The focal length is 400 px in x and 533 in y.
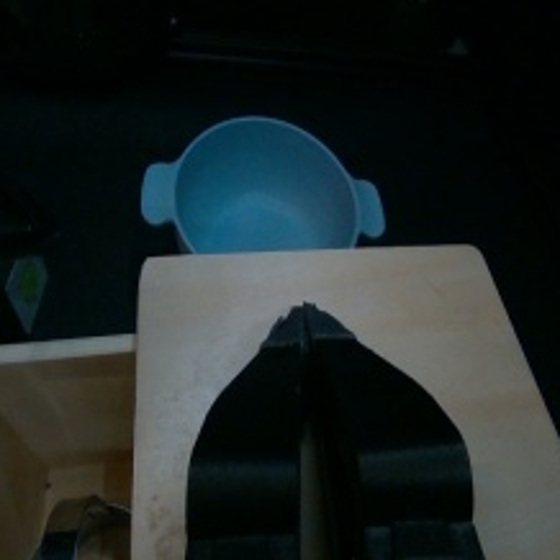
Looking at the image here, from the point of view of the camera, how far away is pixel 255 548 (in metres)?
0.068

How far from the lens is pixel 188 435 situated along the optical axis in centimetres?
11.4

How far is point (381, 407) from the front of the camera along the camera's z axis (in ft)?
0.276

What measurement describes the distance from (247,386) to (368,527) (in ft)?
0.121

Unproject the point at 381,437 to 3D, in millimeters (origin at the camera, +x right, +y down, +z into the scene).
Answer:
(19, 22, 75)

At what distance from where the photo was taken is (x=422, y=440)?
73 mm

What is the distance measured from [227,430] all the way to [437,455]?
3.9 centimetres

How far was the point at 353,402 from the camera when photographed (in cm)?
8.7

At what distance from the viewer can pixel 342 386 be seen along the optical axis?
0.094 metres

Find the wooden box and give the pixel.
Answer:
[420, 353]

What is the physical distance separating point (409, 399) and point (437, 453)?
0.015 metres

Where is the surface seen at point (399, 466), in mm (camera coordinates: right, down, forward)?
(21, 25, 70)

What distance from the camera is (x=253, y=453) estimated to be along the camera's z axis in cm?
7.3

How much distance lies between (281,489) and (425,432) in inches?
1.11

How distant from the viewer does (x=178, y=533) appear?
10.3 cm
